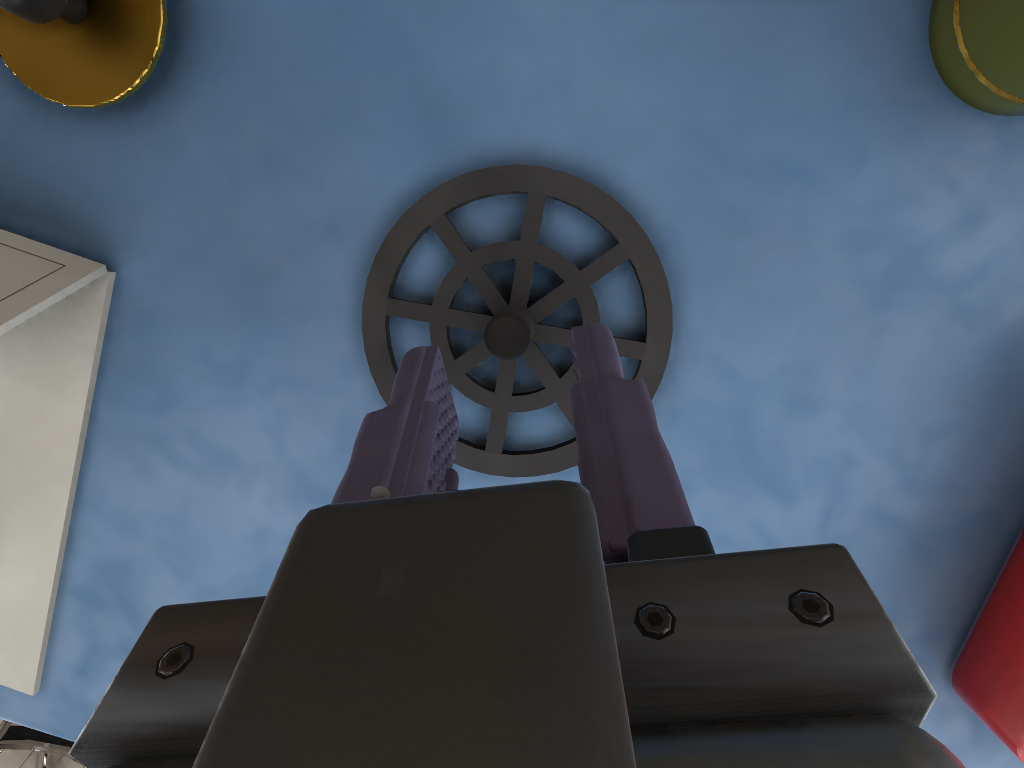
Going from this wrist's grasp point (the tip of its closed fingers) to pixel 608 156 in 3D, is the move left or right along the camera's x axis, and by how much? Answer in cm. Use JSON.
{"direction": "right", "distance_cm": 3.2}

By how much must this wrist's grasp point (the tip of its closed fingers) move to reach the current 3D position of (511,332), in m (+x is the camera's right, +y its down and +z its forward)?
(0.000, -0.013, 0.002)

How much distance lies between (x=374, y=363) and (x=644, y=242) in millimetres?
103

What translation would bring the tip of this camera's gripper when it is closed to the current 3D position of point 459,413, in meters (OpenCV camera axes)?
(-0.020, 0.013, 0.045)

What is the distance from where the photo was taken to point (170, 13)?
0.607 feet

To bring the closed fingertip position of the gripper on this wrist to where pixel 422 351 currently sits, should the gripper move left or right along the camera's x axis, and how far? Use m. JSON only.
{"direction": "left", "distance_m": 0.024}

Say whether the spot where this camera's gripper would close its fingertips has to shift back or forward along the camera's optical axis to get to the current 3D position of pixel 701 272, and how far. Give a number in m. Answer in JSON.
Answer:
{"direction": "forward", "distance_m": 0.029}

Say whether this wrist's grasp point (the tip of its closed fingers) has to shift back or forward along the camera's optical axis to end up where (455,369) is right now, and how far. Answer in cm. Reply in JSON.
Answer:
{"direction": "forward", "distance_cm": 3.7}

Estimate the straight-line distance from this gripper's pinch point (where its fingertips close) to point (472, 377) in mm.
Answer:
44

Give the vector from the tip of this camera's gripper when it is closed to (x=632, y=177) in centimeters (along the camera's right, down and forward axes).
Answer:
(4.1, -6.7, 2.5)

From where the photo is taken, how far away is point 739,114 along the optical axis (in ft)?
0.583

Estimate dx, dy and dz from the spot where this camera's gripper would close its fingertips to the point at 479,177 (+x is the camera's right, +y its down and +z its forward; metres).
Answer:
(-0.011, -0.067, 0.024)

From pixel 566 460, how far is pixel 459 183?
4.07 inches

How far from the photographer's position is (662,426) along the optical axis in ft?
0.650

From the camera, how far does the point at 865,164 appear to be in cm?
17.8

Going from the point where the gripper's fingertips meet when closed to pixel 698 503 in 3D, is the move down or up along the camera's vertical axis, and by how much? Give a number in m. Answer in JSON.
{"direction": "down", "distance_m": 0.046}

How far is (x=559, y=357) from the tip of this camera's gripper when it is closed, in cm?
4.2

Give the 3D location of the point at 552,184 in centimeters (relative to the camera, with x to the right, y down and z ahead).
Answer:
(1.3, -6.6, 18.1)

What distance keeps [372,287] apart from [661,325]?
10.1 centimetres

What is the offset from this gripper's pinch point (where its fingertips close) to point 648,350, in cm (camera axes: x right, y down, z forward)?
(4.7, -0.9, 3.0)
